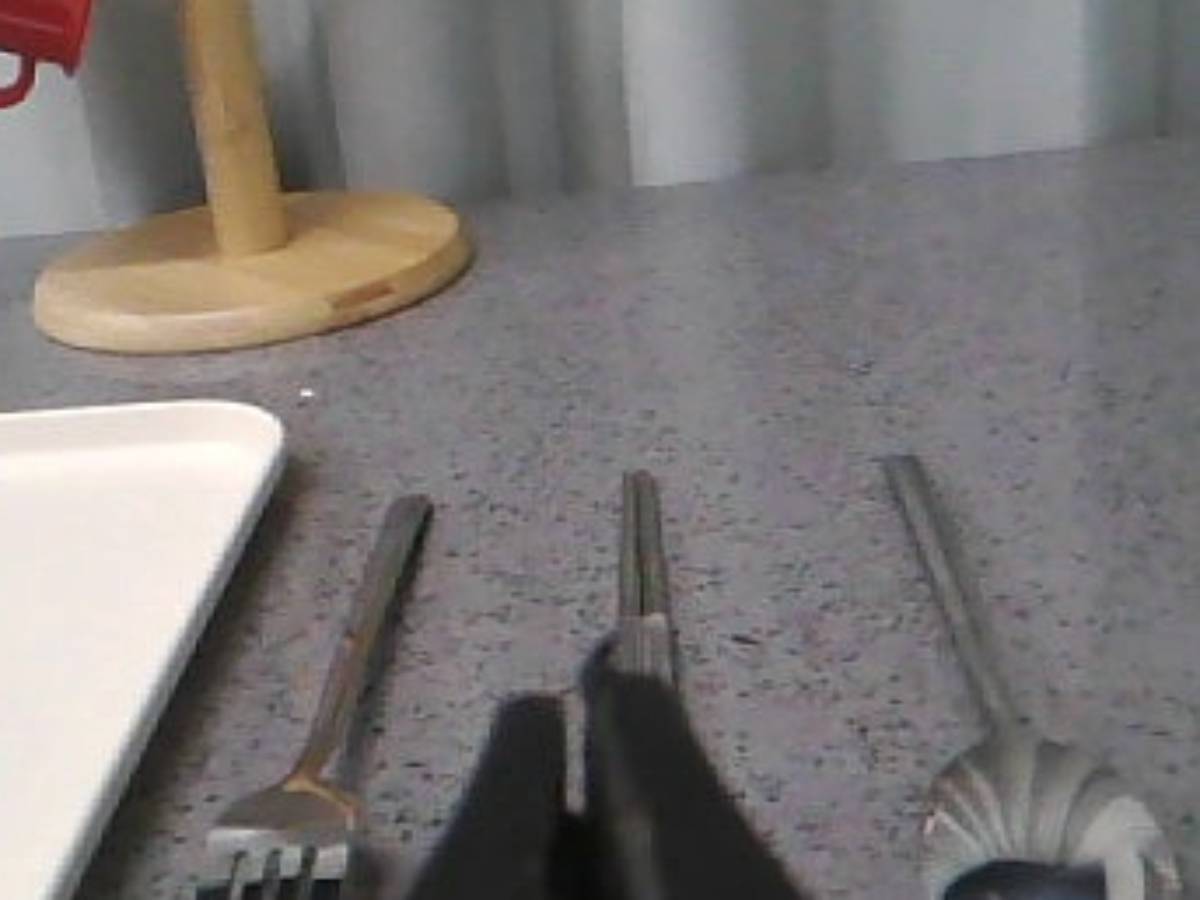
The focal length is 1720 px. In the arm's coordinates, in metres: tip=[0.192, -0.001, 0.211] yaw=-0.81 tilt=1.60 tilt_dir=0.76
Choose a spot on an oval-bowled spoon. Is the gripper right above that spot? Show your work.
Oval-bowled spoon: at (1051, 880)
Spot straight below the gripper: below the picture
Error right in the picture ~ 0.058 m
Error up in the picture ~ 0.116 m
Picture right, in the arm's axes = (cos(yaw), sin(yaw)) = (cos(-0.81), sin(-0.81)) = (0.689, -0.724)
Picture up, in the arm's axes = (-sin(yaw), cos(yaw)) = (0.724, 0.689)
Move = error right * picture right + error up * picture up = 0.058 * (0.689, -0.724) + 0.116 * (0.724, 0.689) = (0.124, 0.038) m
Goal = tip + move = (0.192, -0.001) + (0.124, 0.038) = (0.316, 0.037) m
Length of the move = sqrt(0.124**2 + 0.038**2) = 0.130 m
Lined up (within 0.02 m)? 0.130 >= 0.02, so no
